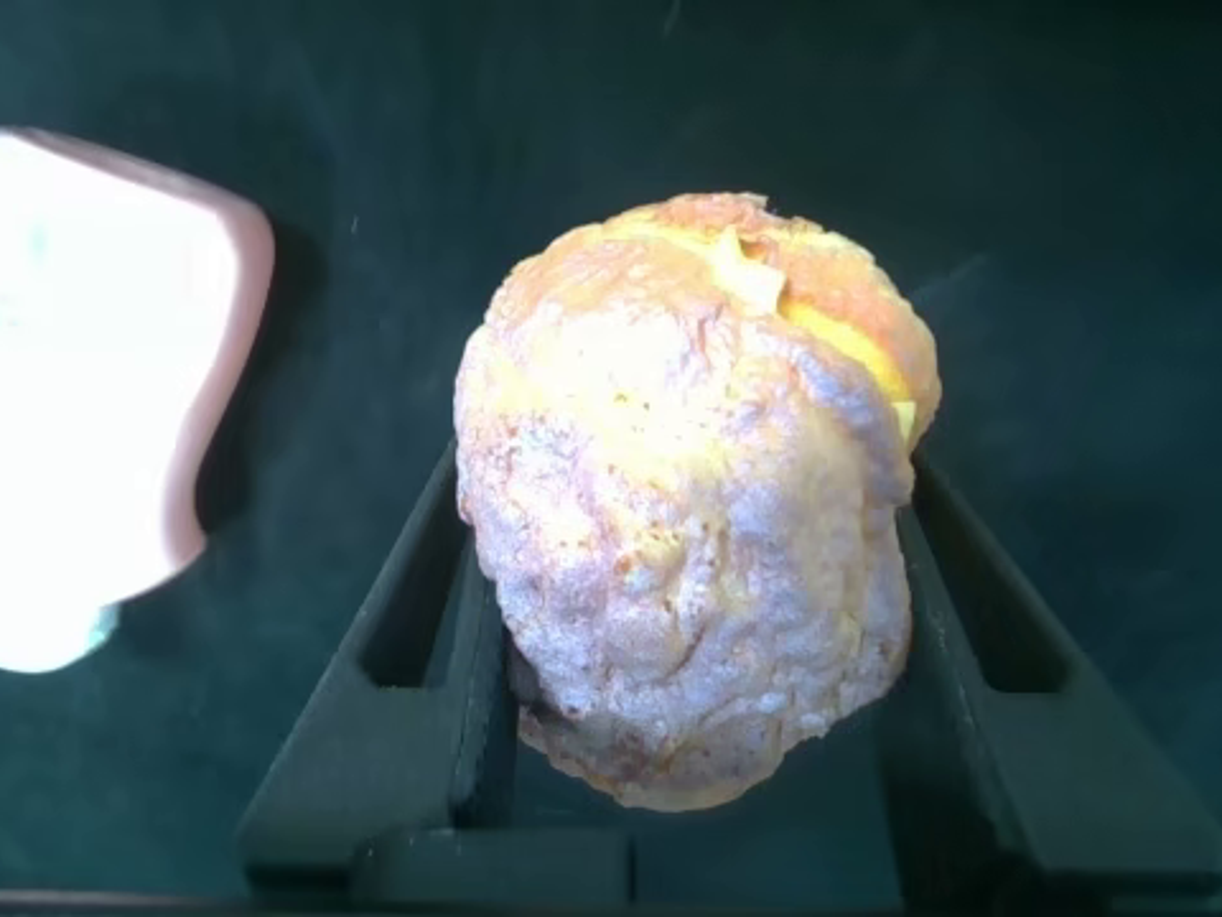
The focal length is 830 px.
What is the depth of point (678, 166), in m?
0.166
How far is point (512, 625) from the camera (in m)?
0.086
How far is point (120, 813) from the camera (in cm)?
21.8
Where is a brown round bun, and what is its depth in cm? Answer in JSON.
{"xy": [701, 383], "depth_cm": 8.0}
